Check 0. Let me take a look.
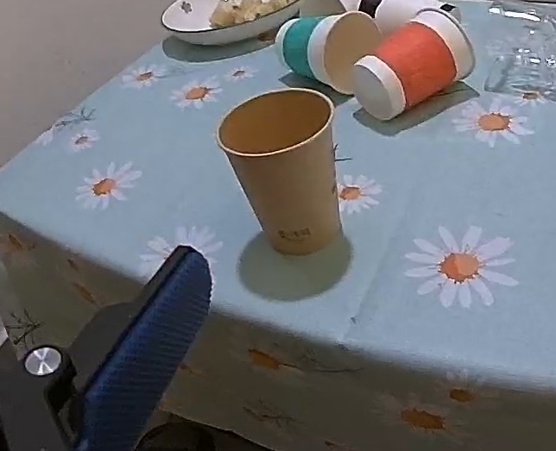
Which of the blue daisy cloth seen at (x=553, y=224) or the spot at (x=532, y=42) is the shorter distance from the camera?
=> The blue daisy cloth seen at (x=553, y=224).
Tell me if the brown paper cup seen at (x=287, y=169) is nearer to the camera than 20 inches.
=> Yes.
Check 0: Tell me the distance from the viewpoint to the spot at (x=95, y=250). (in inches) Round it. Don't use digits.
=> Sixteen inches.
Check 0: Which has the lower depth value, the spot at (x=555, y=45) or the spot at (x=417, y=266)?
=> The spot at (x=417, y=266).
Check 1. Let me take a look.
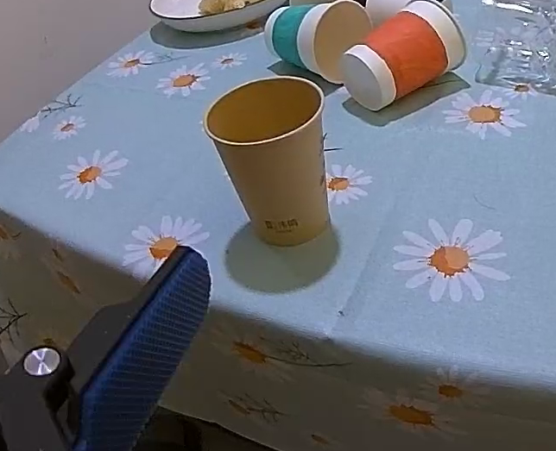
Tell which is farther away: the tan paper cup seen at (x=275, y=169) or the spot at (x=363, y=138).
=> The spot at (x=363, y=138).
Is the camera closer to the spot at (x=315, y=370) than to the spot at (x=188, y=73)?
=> Yes.
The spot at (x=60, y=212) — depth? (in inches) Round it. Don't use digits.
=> Sixteen inches.
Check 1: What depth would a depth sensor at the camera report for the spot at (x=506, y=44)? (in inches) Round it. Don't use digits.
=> Sixteen inches.
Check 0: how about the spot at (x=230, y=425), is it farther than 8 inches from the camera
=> Yes.
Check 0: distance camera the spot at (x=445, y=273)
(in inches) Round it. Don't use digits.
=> Twelve inches.
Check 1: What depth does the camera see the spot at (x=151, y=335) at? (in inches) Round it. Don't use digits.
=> Four inches.
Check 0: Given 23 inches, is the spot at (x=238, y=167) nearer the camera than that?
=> Yes.
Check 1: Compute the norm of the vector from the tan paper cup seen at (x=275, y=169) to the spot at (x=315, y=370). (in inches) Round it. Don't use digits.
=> Five inches.
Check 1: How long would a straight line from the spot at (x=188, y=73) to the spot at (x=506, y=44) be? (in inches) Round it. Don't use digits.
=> Thirteen inches.
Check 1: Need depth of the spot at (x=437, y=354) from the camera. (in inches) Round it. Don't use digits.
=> Ten inches.
